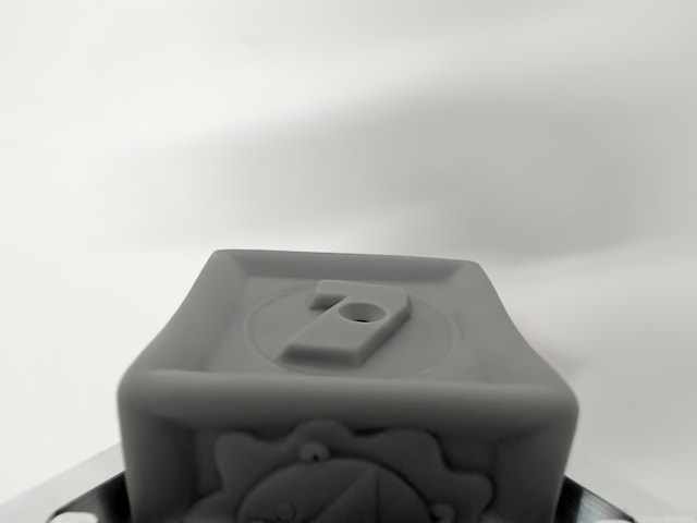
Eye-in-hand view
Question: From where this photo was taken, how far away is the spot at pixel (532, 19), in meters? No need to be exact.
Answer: 0.21 m

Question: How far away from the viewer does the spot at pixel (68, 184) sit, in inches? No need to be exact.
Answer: 9 in

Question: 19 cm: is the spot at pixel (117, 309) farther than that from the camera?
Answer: yes

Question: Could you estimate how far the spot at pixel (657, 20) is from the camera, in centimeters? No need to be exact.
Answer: 21 cm

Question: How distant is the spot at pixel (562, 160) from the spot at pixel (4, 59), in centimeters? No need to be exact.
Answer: 22 cm

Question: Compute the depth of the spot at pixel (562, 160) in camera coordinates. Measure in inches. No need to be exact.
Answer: 9 in

